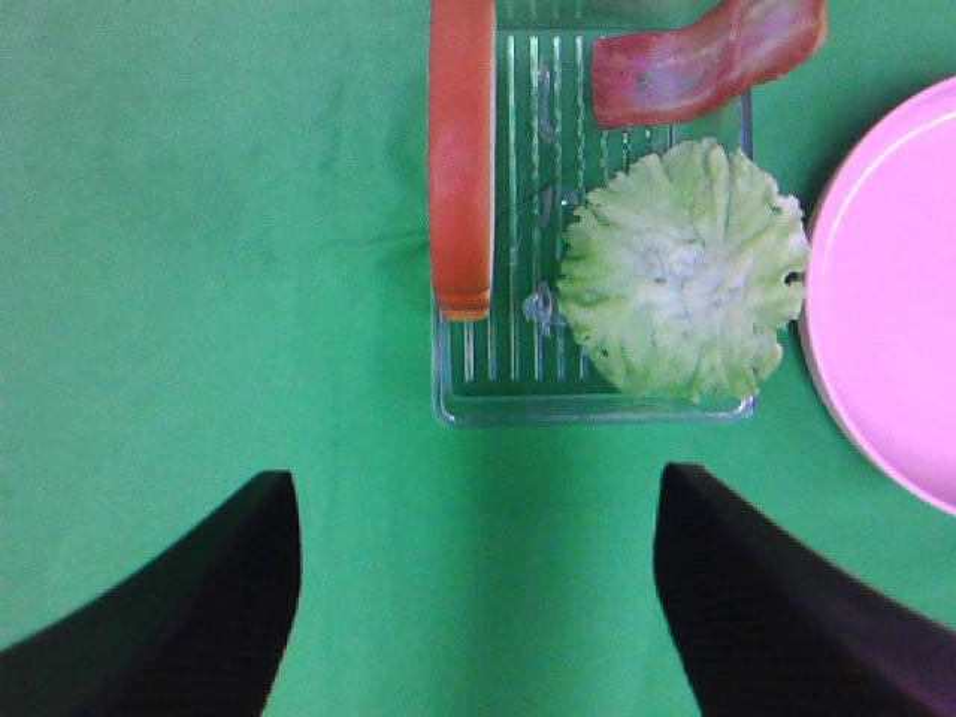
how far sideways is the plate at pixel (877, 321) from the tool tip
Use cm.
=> 19.1 cm to the right
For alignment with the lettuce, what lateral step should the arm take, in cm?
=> 9.7 cm to the right
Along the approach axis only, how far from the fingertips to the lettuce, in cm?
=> About 21.6 cm
